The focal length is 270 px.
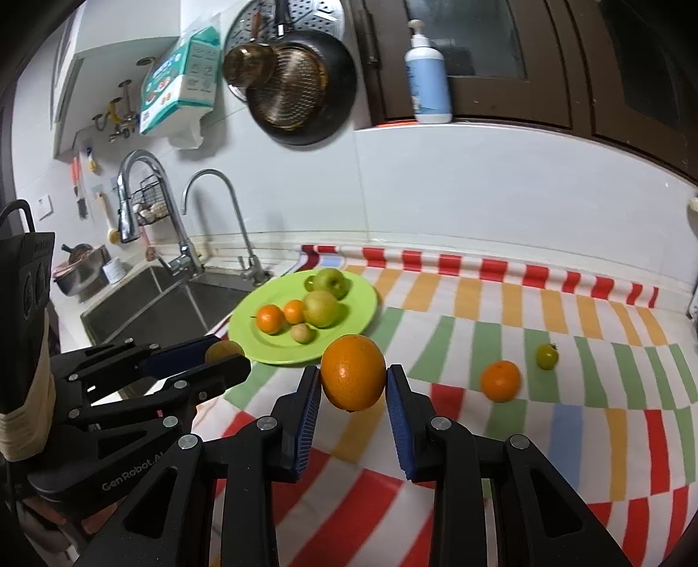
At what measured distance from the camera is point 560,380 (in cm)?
22.5

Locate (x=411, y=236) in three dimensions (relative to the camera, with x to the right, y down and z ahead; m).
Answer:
(0.101, -0.110, 0.452)

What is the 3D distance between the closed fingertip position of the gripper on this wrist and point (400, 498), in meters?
0.13

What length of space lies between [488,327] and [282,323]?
0.897 ft

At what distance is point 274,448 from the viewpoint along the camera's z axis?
0.235 ft

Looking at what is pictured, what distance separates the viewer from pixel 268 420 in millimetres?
79

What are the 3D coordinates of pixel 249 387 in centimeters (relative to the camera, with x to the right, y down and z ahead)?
(-12.2, 10.4, 28.9)

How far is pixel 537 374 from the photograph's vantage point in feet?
0.79

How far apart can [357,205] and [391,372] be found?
406mm

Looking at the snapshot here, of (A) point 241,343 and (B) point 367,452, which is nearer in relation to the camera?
(B) point 367,452

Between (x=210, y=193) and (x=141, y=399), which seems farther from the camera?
(x=210, y=193)

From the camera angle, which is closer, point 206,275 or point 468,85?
point 468,85

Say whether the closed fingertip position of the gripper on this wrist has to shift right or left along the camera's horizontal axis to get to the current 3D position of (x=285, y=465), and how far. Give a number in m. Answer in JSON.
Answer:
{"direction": "left", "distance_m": 0.021}

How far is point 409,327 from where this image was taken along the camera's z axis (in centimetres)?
34.4

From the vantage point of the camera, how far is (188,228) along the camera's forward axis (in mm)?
734

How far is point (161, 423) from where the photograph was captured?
79mm

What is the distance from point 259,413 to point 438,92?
49.1 centimetres

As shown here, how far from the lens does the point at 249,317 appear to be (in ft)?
1.28

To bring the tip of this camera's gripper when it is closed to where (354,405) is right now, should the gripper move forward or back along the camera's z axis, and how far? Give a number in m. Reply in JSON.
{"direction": "back", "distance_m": 0.021}

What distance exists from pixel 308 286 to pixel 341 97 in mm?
315

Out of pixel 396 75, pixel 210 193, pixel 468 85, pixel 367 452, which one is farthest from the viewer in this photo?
pixel 210 193

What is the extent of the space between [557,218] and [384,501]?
0.43 meters

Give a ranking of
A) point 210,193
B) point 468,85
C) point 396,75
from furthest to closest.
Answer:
point 210,193 → point 396,75 → point 468,85

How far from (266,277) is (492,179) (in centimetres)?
46.9

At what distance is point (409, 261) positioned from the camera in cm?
45.5

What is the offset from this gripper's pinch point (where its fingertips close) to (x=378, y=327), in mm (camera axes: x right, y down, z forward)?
(32, 0, 225)

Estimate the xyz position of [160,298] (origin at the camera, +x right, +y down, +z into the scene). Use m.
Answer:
(-0.522, -0.004, 0.593)
